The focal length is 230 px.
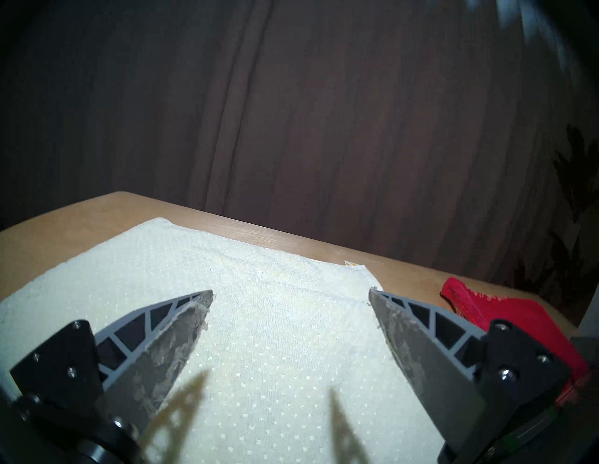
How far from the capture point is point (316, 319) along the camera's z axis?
218 mm

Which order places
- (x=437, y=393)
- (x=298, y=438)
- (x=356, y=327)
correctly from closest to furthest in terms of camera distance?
(x=437, y=393) < (x=298, y=438) < (x=356, y=327)

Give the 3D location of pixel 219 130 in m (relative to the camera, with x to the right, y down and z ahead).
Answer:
(-0.312, -0.410, 0.898)

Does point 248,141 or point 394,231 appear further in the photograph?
point 394,231

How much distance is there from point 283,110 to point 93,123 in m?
0.885

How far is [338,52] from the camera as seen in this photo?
830mm

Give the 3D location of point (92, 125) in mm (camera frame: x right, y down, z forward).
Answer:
(-937, -488, 868)

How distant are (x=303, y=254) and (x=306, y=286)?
0.122 metres

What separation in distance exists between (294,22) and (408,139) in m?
0.676

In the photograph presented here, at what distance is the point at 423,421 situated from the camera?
134mm

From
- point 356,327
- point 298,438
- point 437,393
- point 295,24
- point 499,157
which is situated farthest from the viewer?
point 499,157

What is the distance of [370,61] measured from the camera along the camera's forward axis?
838 millimetres

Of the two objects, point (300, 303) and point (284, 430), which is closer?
point (284, 430)

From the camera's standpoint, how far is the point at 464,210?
1.000m

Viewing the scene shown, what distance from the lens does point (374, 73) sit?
852 millimetres

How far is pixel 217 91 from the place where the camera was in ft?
2.793

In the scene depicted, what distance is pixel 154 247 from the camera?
26.9 cm

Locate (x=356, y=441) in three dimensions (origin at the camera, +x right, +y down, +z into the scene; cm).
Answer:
(3.7, 12.7, 11.5)

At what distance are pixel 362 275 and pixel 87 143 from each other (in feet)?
4.297

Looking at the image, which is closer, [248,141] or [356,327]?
[356,327]

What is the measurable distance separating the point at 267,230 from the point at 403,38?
101.9cm

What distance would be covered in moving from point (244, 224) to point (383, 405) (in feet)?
1.242

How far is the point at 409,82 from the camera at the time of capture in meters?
0.856
